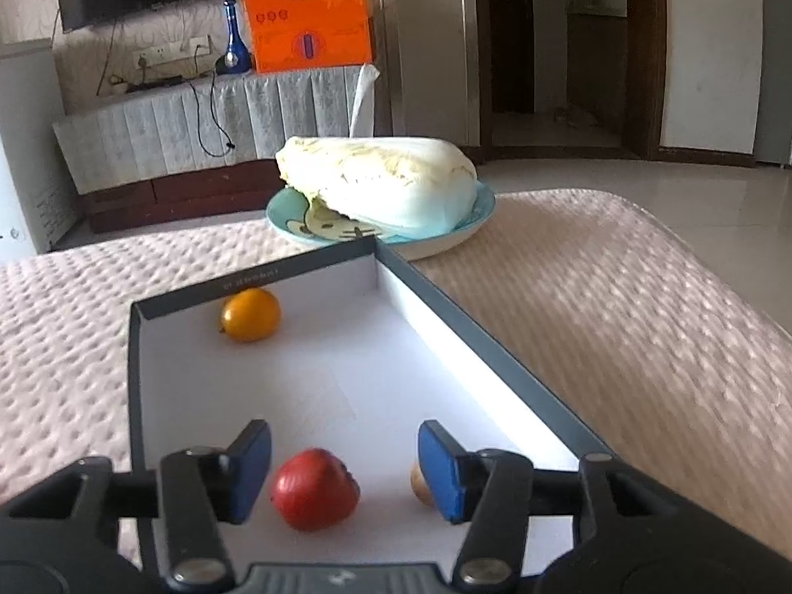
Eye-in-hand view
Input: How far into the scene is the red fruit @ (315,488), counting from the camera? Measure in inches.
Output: Close to 7 in.
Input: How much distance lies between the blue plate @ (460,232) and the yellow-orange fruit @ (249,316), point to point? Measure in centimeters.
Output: It's about 18 cm.
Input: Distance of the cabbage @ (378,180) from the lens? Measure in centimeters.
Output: I'd estimate 38 cm.
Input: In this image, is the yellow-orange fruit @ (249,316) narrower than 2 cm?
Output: nope
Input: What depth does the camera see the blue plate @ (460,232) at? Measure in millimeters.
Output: I'd estimate 367 mm.
